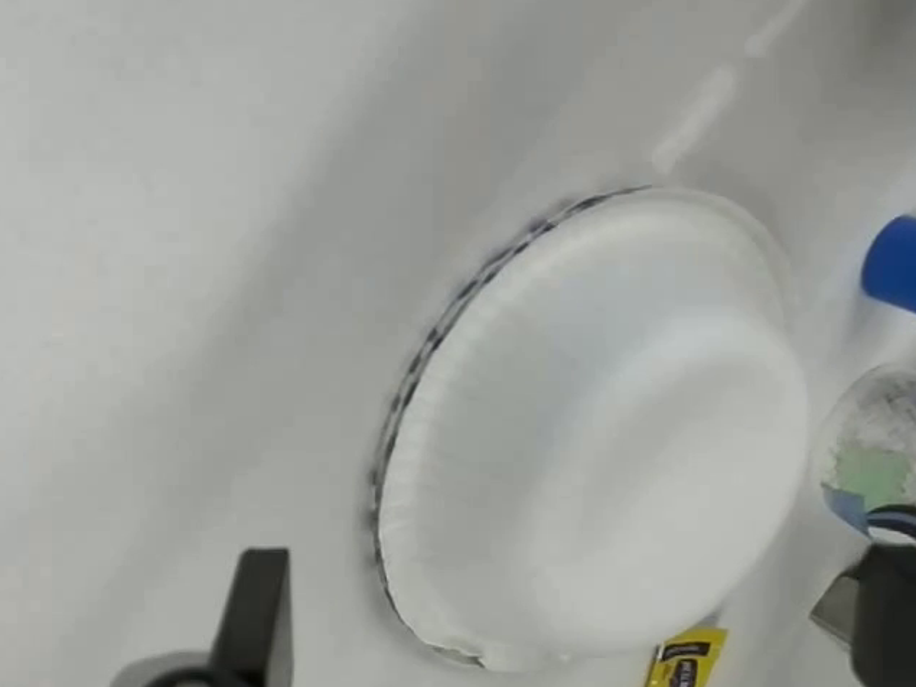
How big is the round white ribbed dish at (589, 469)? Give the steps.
True size: about 12.6 cm
Edges: (546, 218), (622, 650)
Size in pixels = sqrt((622 - 546)^2 + (650 - 218)^2) = 439 px
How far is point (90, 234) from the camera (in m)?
0.206
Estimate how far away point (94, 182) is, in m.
0.202
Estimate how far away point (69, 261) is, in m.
0.207
